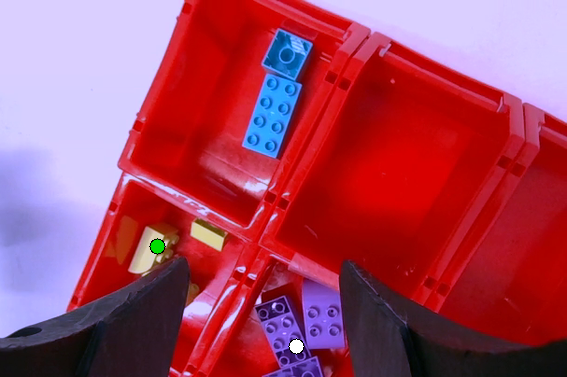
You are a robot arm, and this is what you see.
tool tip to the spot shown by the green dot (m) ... 0.207
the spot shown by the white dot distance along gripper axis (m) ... 0.045
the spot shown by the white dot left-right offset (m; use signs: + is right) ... 0.024
